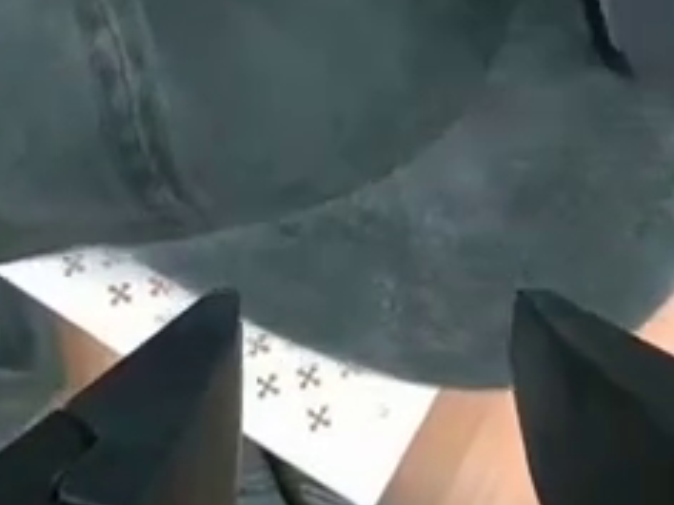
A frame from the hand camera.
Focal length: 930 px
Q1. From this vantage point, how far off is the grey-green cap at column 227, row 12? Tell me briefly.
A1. Looks like 0.202 m.

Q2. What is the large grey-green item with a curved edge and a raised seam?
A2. A cap

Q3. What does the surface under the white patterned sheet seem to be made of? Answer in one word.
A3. Wood

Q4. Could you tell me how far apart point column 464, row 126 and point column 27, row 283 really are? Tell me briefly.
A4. approx 0.127 m

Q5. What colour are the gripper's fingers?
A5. Black

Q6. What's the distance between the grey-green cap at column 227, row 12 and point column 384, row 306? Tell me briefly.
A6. Roughly 0.088 m in a straight line.

